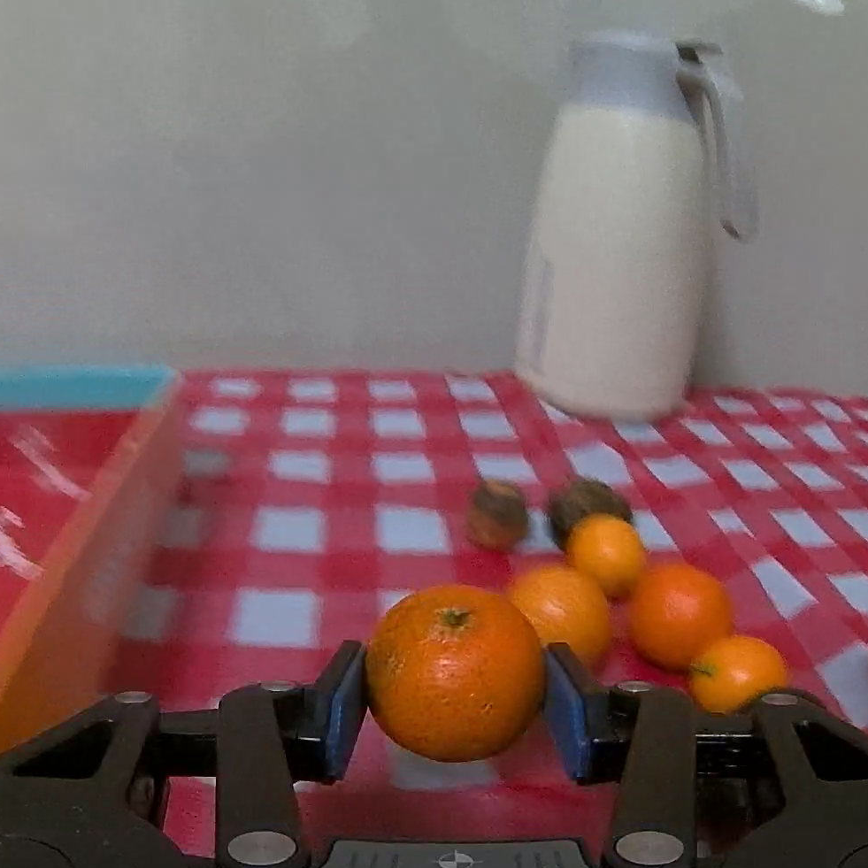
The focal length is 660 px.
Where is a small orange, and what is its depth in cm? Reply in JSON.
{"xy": [567, 607], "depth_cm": 20.8}
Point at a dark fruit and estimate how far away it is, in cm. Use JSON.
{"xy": [587, 495], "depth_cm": 29.4}
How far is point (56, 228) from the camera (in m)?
0.444
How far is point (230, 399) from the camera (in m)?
0.426
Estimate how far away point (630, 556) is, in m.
0.255
